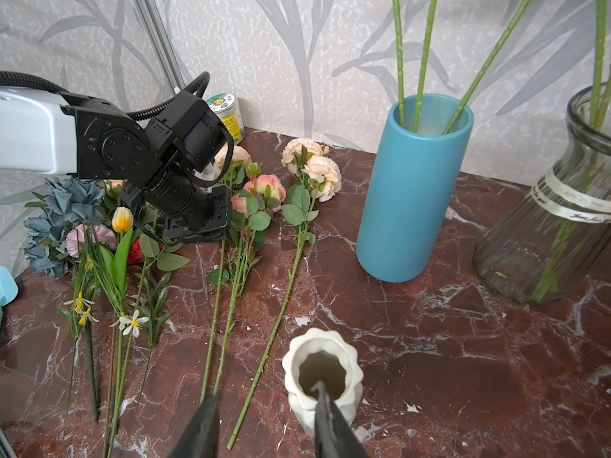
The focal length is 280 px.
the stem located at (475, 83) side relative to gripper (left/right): right
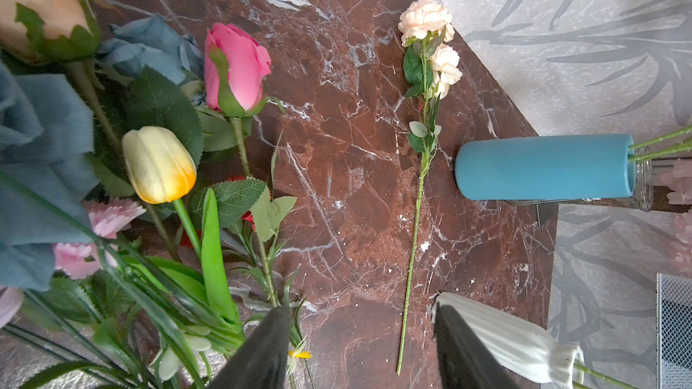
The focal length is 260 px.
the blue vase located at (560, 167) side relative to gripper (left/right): right
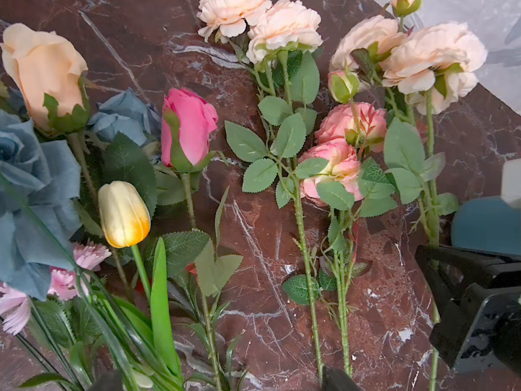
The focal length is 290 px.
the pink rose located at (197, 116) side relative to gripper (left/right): left
